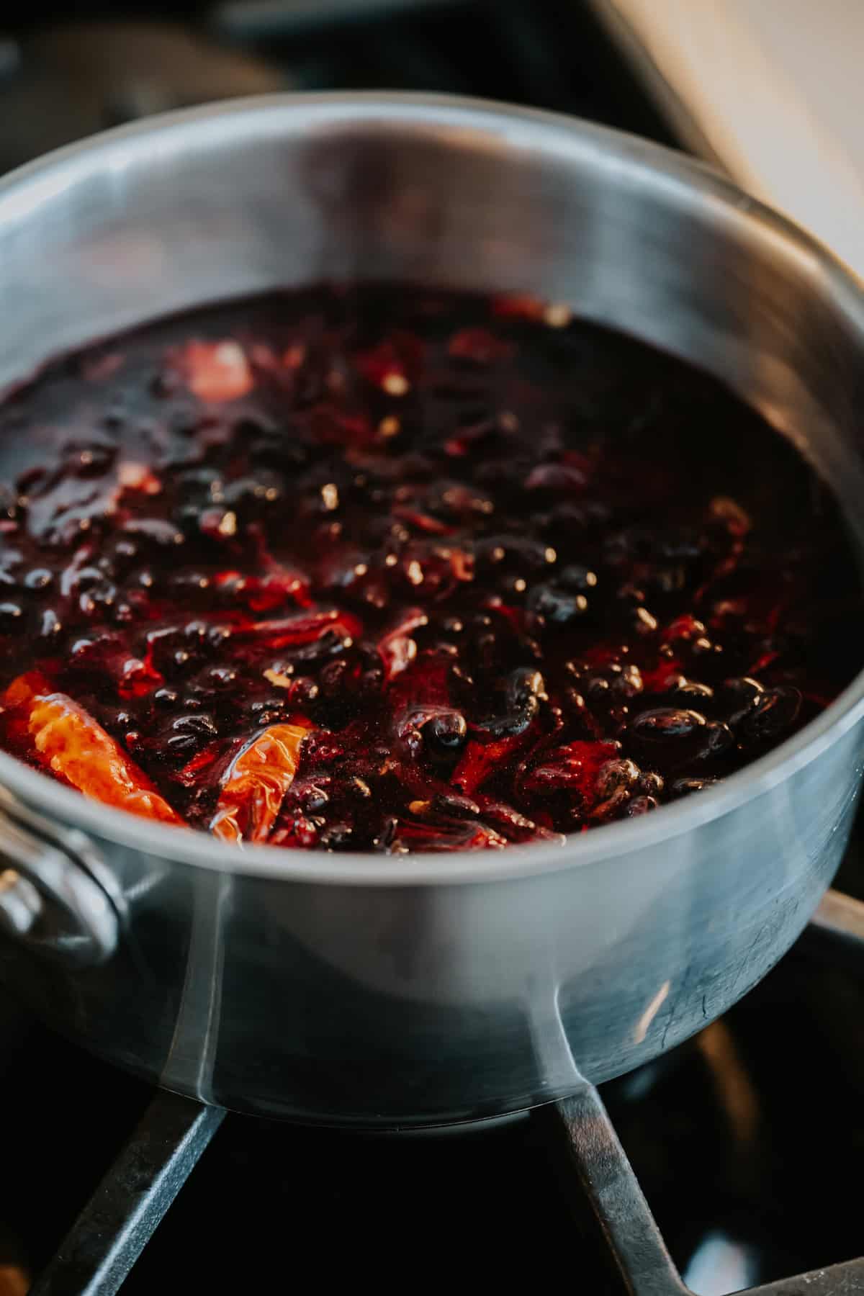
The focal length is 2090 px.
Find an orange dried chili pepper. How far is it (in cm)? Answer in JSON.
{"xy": [258, 783], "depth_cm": 41.0}
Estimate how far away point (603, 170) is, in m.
0.516
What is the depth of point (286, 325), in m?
0.539
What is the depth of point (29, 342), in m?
0.514
